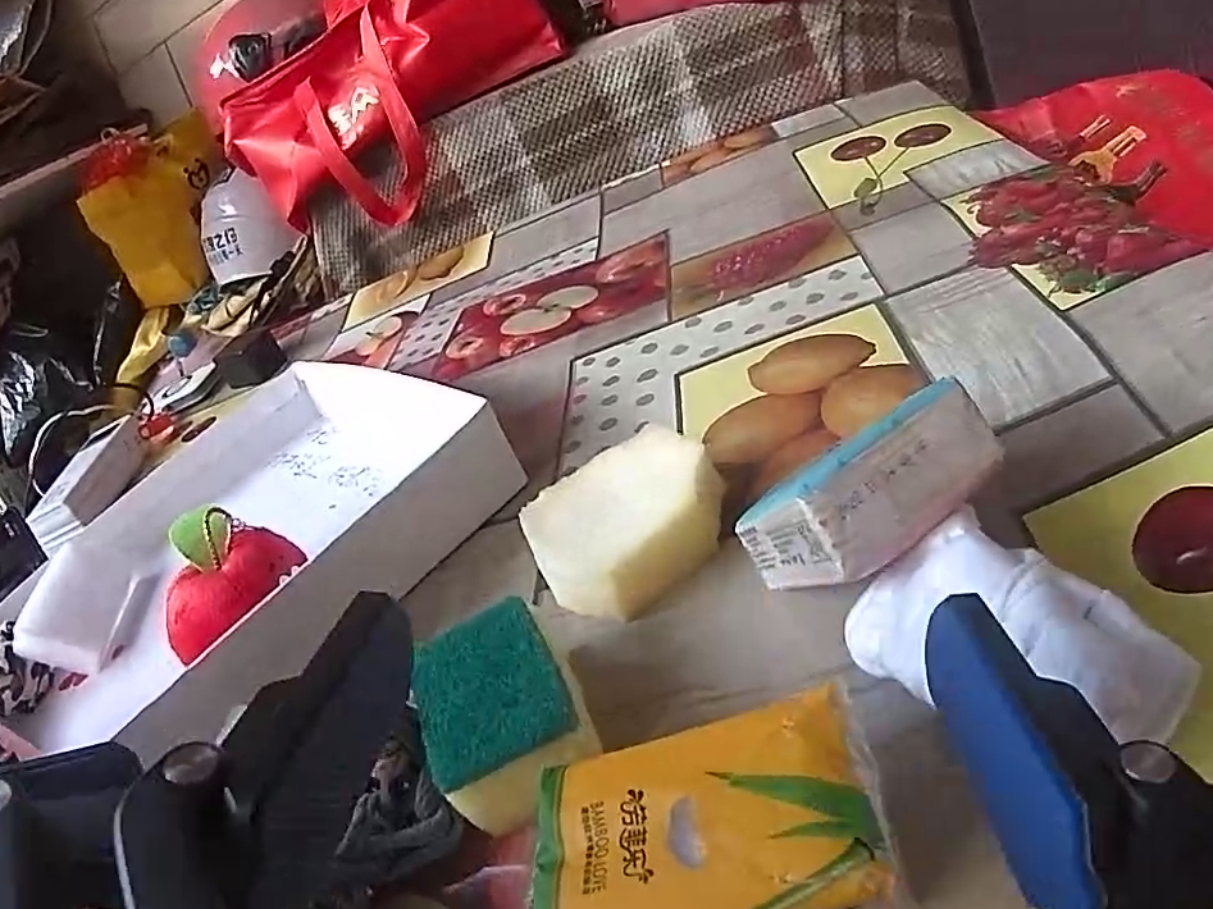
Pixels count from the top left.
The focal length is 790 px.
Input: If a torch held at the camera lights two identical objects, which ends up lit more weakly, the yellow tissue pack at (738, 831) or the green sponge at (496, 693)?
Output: The green sponge.
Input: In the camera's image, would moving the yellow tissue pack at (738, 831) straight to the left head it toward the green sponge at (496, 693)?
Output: Yes.
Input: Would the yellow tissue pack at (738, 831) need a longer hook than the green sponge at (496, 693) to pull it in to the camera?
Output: No.
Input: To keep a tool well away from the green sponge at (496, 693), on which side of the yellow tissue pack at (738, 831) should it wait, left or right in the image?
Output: Right.
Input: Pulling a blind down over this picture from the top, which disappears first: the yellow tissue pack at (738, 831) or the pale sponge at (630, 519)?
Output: The pale sponge.
